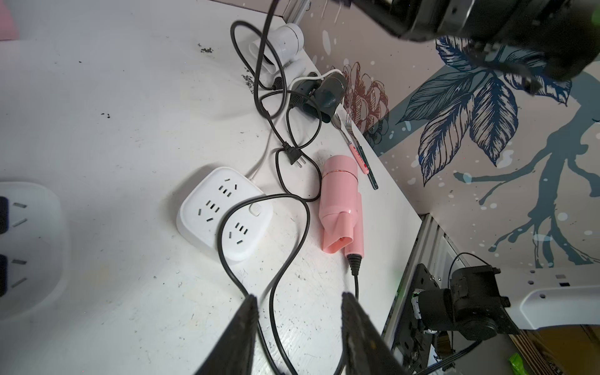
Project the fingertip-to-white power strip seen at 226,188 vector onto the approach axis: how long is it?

Looks like 173 millimetres.

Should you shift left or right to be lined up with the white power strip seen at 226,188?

Left!

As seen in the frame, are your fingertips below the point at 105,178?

Yes.

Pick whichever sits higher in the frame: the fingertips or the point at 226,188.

In the frame, the point at 226,188 appears higher than the fingertips.

